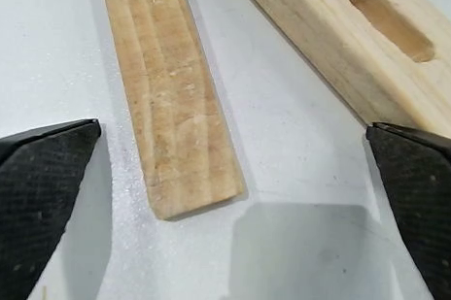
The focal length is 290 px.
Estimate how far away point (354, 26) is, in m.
0.088
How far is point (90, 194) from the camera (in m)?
0.088
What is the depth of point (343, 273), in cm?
8.7
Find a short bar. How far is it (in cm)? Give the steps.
Location: (163, 61)
Edge pixels: (115, 48), (195, 24)
Size in the image = √((195 - 115)² + (48 - 24)²) = 84 px
True size ≈ 2.6 cm
Depth = focal length · true size / size in the image = 290 · 2.6 / 84 = 9.0 cm
